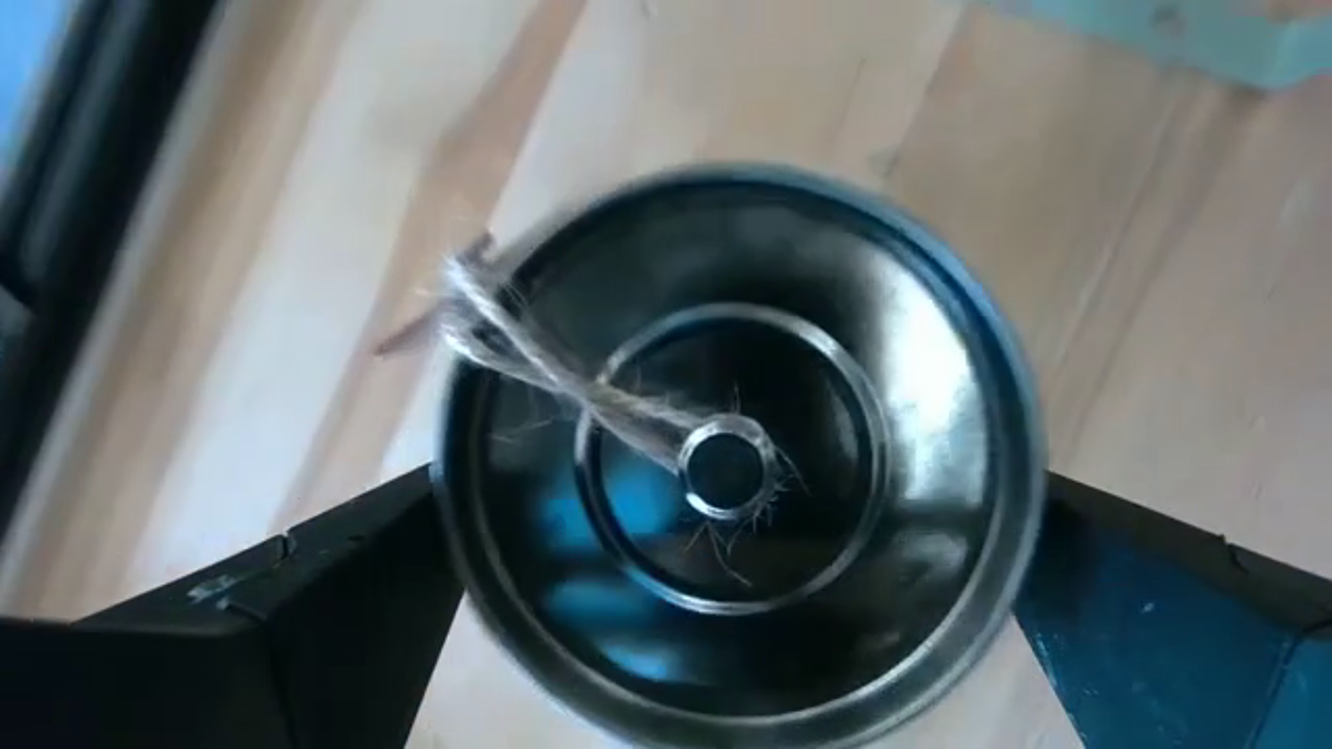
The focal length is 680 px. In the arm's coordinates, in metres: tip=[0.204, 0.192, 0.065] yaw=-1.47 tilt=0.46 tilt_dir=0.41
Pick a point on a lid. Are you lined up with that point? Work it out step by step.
Lid: at (746, 600)
Where the gripper would land: (732, 498)
Offset right in the picture ≈ 0.003 m
Offset up in the picture ≈ -0.012 m
Picture right, in the arm's axes = (cos(yaw), sin(yaw)) = (cos(-1.47), sin(-1.47)) = (0.101, -0.995)
Picture up, in the arm's axes = (-sin(yaw), cos(yaw)) = (0.995, 0.101)
Move = offset right × picture right + offset up × picture up = 0.003 × (0.101, -0.995) + (-0.012) × (0.995, 0.101) = (-0.012, -0.004) m
Target = tip + move = (0.204, 0.192) + (-0.012, -0.004) = (0.192, 0.188) m
Distance to move = √((-0.012)² + (-0.004)²) = 0.013 m
Lined up (within 0.02 m)? 0.013 < 0.02, so yes
